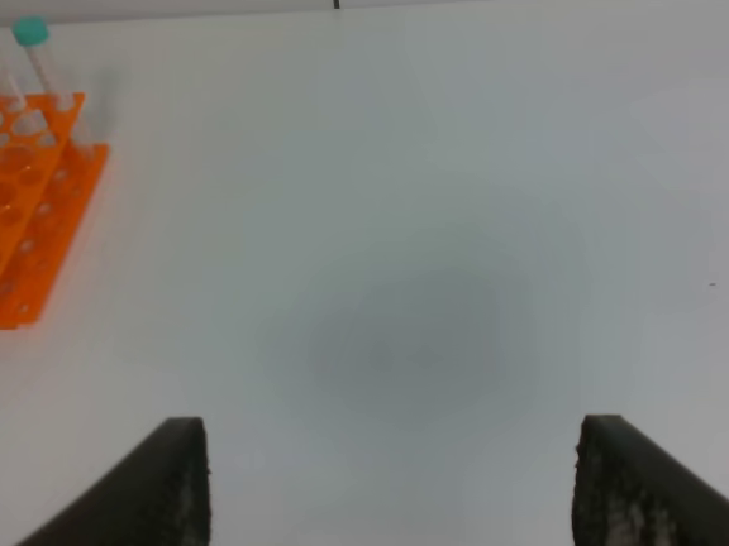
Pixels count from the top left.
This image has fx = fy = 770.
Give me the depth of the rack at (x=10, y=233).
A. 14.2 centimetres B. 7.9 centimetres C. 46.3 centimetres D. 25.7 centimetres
C.
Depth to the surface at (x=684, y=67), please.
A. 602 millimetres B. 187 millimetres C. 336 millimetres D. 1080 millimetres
A.
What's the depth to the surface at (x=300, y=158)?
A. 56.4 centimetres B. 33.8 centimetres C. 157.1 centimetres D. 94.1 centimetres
A.
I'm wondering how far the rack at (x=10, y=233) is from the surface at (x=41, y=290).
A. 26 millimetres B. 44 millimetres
B.
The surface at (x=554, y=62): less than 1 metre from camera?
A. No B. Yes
B.
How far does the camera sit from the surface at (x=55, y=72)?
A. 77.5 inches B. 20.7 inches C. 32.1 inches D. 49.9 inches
B.
